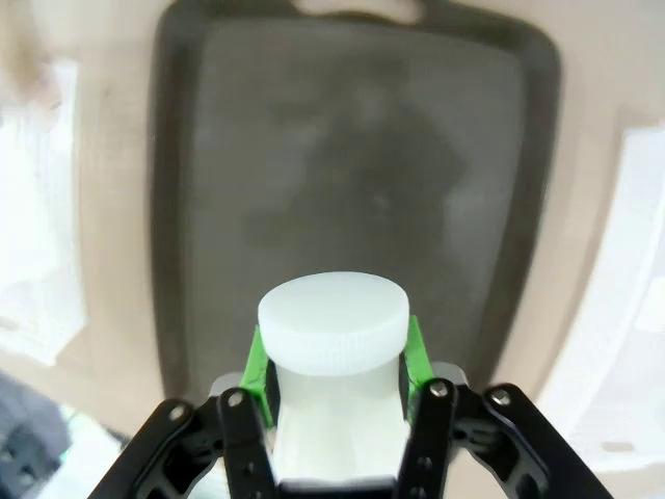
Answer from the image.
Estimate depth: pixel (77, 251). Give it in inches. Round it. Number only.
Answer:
12
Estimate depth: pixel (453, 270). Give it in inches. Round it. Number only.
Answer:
11
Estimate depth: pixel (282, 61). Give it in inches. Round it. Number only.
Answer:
10
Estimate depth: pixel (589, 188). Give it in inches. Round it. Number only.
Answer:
10
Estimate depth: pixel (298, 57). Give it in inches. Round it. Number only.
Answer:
9
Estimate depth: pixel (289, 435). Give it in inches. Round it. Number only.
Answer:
5
